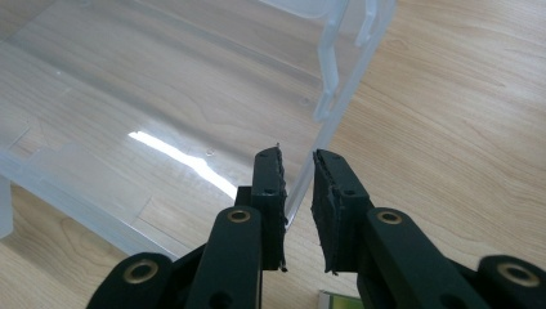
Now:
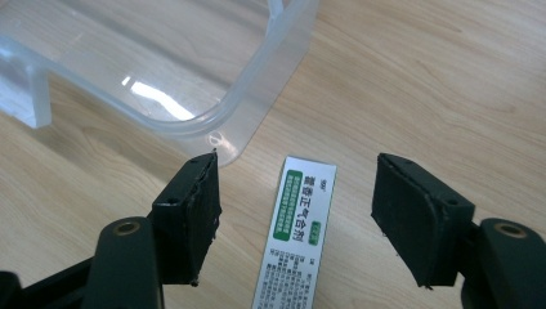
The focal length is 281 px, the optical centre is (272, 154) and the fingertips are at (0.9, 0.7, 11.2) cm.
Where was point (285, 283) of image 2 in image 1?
out of view
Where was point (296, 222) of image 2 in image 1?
out of view
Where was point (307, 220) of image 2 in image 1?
out of view
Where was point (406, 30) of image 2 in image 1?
[444, 85]
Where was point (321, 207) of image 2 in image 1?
out of view
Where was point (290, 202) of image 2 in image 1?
out of view
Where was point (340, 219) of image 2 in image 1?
out of view
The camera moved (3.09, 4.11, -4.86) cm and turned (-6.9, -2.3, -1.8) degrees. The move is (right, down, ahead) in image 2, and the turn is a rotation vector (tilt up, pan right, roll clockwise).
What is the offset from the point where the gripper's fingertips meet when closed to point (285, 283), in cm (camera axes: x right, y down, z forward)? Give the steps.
Match in image 1: out of view, so can't triangulate
Estimated depth ≈ 12.9 cm
Right of the camera = (x - centre x) · depth / focal length = (285 - 272) · 12.9 / 281 = 0.6 cm
Down from the camera = (y - centre y) · depth / focal length = (283 - 154) · 12.9 / 281 = 5.9 cm
From the fingertips = (right, down, depth) - fingertips = (0.6, 5.9, 12.9) - (0.9, 0.7, 11.2) = (-0.3, 5.2, 1.7) cm
Would the fingertips close on that exact spot? no
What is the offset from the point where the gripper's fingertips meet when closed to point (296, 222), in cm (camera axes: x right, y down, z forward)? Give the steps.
Match in image 1: out of view, so can't triangulate
Estimated depth ≈ 13.7 cm
Right of the camera = (x - centre x) · depth / focal length = (296 - 272) · 13.7 / 281 = 1.2 cm
Down from the camera = (y - centre y) · depth / focal length = (222 - 154) · 13.7 / 281 = 3.3 cm
From the fingertips = (right, down, depth) - fingertips = (1.2, 3.3, 13.7) - (0.9, 0.7, 11.2) = (0.3, 2.6, 2.5) cm
Would the fingertips close on that exact spot? no
